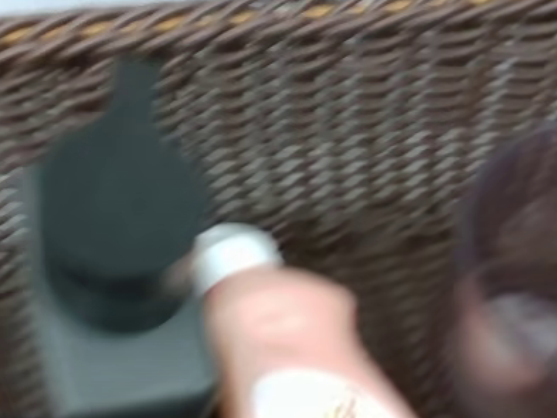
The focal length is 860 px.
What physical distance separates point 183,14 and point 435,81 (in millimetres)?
99

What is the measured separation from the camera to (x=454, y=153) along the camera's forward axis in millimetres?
349

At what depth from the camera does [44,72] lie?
28.0 centimetres

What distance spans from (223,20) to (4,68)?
0.072m

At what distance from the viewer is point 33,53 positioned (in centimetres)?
27.3

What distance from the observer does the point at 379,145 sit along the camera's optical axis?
1.110 ft

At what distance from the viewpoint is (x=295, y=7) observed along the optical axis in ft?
0.956

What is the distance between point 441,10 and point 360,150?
64 mm

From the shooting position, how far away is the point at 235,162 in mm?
325

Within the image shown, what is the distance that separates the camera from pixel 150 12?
282mm

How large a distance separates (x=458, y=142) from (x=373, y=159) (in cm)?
3.5

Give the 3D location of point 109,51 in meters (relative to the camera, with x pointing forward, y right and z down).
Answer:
(0.277, -0.054, -0.050)

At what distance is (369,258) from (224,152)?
0.235 feet

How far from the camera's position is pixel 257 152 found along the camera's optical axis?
1.064 feet

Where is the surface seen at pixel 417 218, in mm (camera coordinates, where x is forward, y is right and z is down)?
(350, 56, 4)

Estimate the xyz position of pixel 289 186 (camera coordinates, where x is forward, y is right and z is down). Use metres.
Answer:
(0.338, 0.004, -0.009)

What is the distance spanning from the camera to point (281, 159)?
12.97 inches
